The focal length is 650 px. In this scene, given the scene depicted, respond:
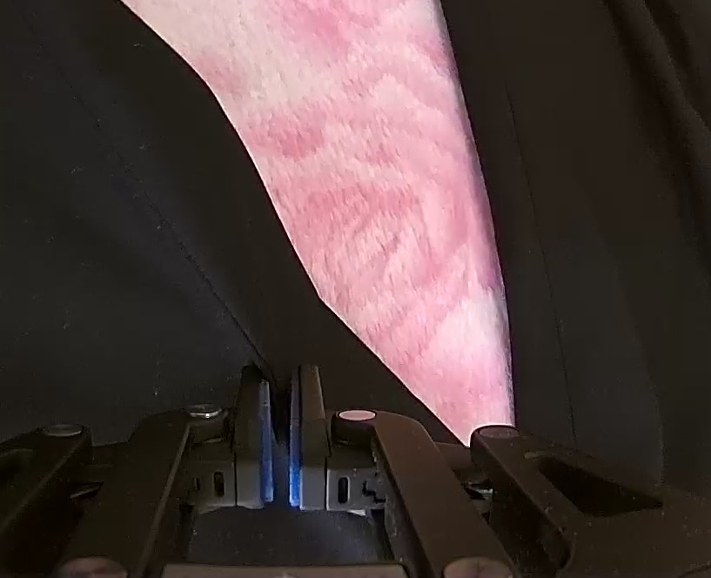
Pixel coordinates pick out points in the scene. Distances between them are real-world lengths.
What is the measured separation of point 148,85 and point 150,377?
76 millimetres

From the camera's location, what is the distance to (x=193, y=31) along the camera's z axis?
17.5 centimetres

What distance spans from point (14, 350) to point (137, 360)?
3.1 centimetres

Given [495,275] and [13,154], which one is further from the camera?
[495,275]

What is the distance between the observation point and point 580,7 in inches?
9.07

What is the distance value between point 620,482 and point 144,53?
15.4 cm

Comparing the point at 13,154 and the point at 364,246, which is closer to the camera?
the point at 13,154

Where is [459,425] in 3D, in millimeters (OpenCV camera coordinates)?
(35, 45, 213)

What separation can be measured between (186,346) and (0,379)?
48 millimetres

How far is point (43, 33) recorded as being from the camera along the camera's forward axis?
151 millimetres

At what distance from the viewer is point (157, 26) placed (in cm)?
17.0

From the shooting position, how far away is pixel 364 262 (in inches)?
7.77

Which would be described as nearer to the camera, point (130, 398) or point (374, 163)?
point (130, 398)

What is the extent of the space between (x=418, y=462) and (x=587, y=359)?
0.16m

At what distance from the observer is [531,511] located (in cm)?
7.3

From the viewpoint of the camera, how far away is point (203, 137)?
0.16 m

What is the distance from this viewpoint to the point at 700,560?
0.193ft

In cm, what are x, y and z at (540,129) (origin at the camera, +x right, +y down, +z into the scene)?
(6.7, -5.6, 22.0)

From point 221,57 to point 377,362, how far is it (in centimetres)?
10.2

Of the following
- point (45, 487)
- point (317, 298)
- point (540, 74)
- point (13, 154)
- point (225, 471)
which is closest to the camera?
point (45, 487)

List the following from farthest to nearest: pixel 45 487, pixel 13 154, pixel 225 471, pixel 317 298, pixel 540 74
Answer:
pixel 540 74
pixel 317 298
pixel 13 154
pixel 225 471
pixel 45 487

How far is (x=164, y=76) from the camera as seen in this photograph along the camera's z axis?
0.16 m

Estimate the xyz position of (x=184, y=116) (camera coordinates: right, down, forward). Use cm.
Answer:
(-4.4, -4.5, 16.1)
